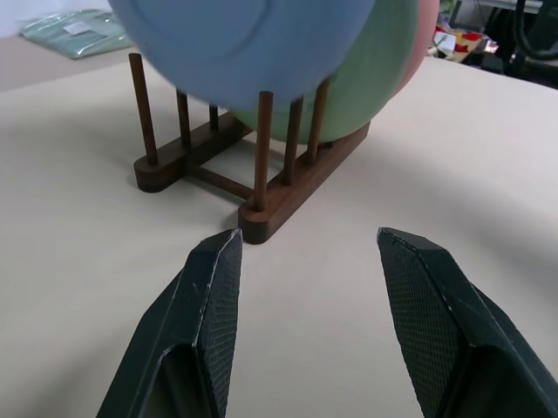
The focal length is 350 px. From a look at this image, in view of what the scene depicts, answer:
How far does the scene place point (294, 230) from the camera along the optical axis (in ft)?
0.79

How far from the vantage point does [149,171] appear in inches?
9.71

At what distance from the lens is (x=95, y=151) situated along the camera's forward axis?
289mm

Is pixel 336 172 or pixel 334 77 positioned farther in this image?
pixel 336 172

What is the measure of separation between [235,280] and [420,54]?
273mm

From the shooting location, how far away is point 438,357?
6.7 centimetres

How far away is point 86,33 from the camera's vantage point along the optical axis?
502 mm

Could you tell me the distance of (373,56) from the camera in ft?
0.72

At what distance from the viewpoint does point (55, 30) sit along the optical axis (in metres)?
0.50

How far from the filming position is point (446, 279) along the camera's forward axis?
0.07m

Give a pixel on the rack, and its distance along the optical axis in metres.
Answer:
(281, 210), 0.229 metres

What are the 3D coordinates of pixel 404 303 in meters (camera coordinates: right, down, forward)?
(0.030, 0.022, 0.084)

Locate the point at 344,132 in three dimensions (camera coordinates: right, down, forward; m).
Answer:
(0.052, -0.063, 0.274)

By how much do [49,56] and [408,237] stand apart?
1.813ft

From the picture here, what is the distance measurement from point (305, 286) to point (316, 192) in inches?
3.90

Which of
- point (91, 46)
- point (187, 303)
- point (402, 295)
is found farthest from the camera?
point (91, 46)

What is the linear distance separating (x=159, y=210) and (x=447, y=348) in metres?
0.21

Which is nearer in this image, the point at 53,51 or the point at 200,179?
the point at 200,179
